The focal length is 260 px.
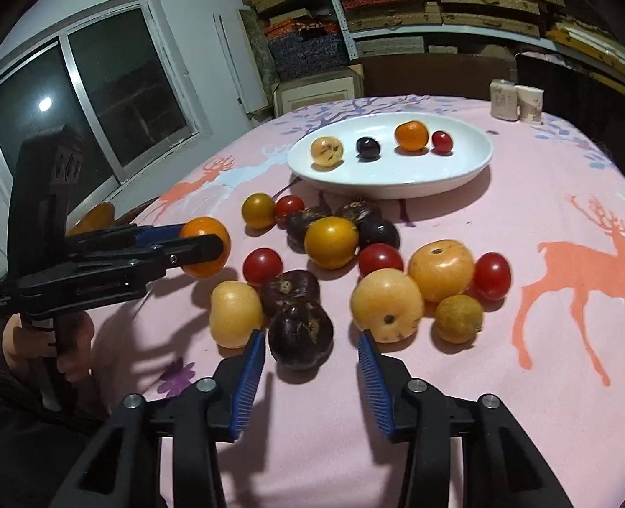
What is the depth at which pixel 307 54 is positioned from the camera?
1351 millimetres

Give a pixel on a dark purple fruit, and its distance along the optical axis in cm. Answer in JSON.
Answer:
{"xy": [301, 336], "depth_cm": 12.0}

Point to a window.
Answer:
[89, 112]

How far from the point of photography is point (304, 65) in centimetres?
142.5

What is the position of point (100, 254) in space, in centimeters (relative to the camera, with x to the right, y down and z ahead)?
(-12.1, -0.2, 11.0)

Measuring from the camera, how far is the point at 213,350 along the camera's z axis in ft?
0.530

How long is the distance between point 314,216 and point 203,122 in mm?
1516

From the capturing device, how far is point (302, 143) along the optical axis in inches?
13.65

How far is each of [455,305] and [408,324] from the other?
28 millimetres

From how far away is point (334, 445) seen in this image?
0.101m

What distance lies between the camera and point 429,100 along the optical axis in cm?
54.1

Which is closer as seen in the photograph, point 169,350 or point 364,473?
point 364,473

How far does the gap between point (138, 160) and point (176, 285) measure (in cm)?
133.1

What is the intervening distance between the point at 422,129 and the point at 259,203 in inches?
8.57

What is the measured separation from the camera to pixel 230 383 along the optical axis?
0.078 metres

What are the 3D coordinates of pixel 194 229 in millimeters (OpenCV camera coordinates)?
(-87, -19, 176)

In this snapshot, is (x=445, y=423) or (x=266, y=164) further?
(x=266, y=164)

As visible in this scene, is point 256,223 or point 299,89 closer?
point 256,223

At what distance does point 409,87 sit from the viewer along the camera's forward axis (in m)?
1.124
